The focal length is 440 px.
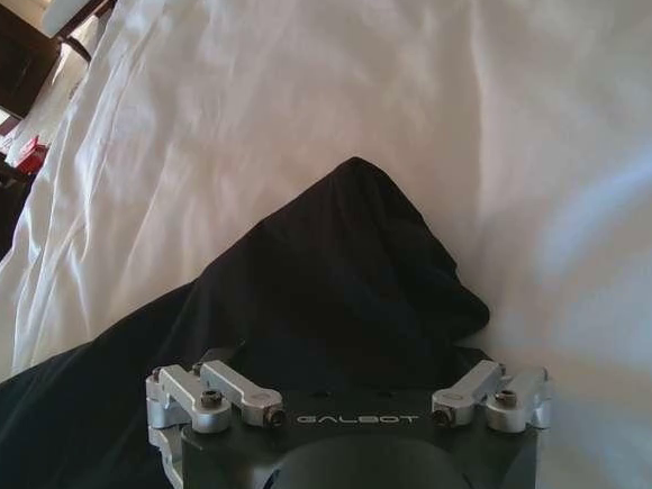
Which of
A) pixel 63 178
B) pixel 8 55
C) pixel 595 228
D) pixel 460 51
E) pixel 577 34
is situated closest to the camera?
pixel 595 228

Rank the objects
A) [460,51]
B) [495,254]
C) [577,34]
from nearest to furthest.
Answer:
1. [495,254]
2. [577,34]
3. [460,51]

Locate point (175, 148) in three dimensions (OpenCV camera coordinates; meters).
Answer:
(-0.139, -0.089, 0.407)

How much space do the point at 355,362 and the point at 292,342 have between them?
3.5 centimetres

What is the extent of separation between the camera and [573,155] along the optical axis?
189mm

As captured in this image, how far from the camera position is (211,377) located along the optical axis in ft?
0.465

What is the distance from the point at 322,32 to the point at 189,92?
162 mm

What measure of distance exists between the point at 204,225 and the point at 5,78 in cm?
483.3

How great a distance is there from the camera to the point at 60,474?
0.273 metres

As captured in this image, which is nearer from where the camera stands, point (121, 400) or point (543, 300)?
point (543, 300)

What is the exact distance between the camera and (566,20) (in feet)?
0.733

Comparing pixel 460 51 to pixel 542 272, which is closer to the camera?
pixel 542 272

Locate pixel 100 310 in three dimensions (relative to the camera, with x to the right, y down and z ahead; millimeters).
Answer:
(-182, 54, 350)

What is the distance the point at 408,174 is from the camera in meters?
0.244

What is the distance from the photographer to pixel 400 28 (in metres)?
0.299

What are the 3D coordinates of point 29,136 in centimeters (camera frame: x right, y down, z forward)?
(-247.1, -90.2, 362.7)

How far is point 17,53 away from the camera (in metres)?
4.038

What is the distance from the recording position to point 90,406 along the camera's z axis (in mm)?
282

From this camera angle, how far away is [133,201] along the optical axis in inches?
16.12

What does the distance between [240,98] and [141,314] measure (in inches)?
7.80

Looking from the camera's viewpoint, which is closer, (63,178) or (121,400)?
(121,400)

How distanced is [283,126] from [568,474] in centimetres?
27.1

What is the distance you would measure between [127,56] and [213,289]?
19.62 inches
